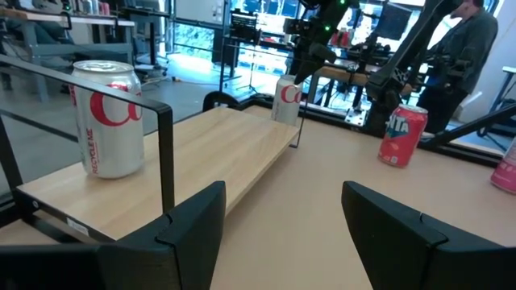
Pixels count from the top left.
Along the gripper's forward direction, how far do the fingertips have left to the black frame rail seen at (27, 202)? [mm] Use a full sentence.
In the gripper's forward direction, the gap from the tips to the black frame rail seen at (27, 202) measures 140 mm.
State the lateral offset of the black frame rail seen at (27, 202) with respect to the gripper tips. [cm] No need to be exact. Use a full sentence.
Lining my fingers up with the black frame rail seen at (27, 202) takes a sideways move of 26 cm to the left.
